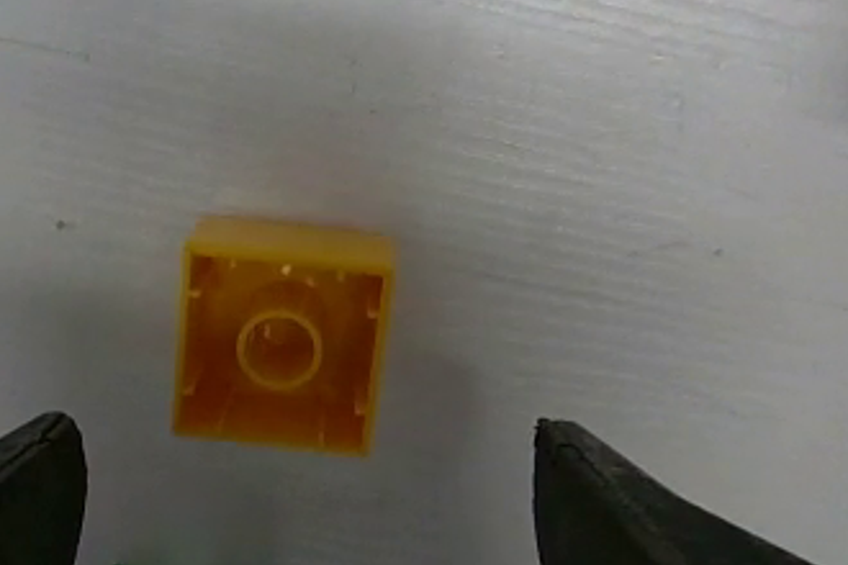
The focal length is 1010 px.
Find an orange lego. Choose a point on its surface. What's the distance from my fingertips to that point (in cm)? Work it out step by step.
Where the fingertips would meet: at (304, 441), depth ~ 14.9 cm
Orange lego: at (283, 340), depth ~ 16.1 cm
Forward = object depth - fingertip depth = 16.1 - 14.9 = 1.2 cm
Right of the fingertips ~ -0.4 cm
Down from the fingertips ~ -1.5 cm
Straight-line distance = sqrt(forward**2 + right**2 + down**2) = sqrt(1.2**2 + (-0.4)**2 + (-1.5)**2) = 2.0 cm
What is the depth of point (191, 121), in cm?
16.6
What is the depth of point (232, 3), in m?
0.159
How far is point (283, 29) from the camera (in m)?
0.161
